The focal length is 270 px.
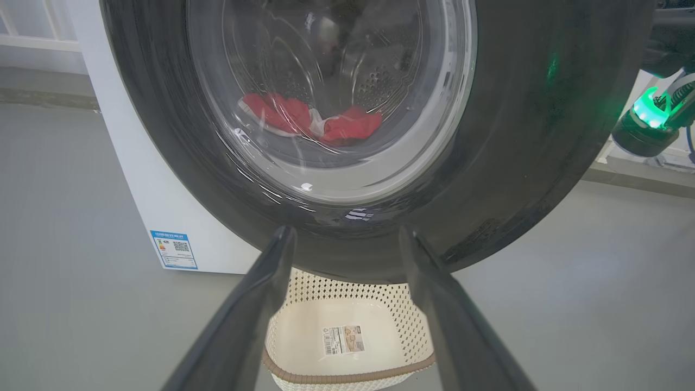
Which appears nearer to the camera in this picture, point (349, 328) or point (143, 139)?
point (143, 139)

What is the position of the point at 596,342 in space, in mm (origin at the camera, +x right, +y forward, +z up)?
(568, 571, -349)

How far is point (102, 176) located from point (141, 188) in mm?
460

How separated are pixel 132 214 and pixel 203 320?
0.358 m

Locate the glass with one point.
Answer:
[304, 117]

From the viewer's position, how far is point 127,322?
473 millimetres

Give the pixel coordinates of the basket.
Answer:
[348,374]

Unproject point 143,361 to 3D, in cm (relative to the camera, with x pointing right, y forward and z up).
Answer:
(-34.1, 42.8, -29.1)

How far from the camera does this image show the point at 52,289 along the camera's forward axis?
1.595ft

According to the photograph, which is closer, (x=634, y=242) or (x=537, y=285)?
(x=537, y=285)

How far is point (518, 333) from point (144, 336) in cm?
74.9

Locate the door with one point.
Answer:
[515,136]

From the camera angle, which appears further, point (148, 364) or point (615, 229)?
point (615, 229)

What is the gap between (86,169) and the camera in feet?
2.384

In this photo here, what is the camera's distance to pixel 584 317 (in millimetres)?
622

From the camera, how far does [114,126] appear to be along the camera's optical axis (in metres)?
0.358

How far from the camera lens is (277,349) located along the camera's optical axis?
47.1cm

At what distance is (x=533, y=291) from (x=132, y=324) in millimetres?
894

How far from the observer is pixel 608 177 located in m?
1.205

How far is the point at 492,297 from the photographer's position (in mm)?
634
